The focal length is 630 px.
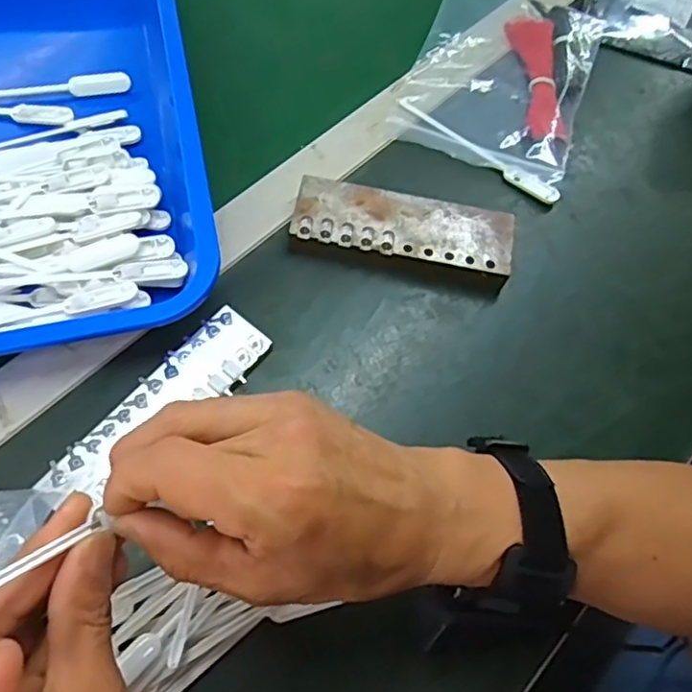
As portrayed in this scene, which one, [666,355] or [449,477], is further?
[666,355]

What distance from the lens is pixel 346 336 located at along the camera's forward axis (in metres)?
0.412

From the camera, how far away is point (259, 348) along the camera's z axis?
392 mm

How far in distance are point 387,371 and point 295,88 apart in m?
0.264

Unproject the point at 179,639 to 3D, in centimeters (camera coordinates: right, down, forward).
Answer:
(-8.0, 14.1, 30.8)

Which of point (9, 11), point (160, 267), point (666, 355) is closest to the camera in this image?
point (160, 267)

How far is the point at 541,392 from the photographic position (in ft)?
1.337

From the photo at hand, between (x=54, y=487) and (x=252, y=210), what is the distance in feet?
0.730

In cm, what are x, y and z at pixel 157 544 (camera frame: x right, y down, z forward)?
(-7.3, 7.7, 24.6)

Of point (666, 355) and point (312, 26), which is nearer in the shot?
point (666, 355)

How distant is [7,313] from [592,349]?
377 millimetres

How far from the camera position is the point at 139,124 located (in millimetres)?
458

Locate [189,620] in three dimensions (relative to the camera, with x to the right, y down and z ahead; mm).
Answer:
(-77, 135, 313)

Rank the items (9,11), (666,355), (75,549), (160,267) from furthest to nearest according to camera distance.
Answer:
(9,11) → (666,355) → (160,267) → (75,549)

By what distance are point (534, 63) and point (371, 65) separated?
134 mm

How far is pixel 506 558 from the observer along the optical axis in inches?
10.99

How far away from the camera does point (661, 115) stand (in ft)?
1.686

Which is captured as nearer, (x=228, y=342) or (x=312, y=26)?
(x=228, y=342)

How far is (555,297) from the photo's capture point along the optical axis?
1.440ft

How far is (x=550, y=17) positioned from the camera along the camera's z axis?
0.531 m

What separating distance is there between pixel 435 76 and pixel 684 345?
28.1cm

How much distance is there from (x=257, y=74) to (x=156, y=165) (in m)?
0.136

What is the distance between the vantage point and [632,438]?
0.396 m
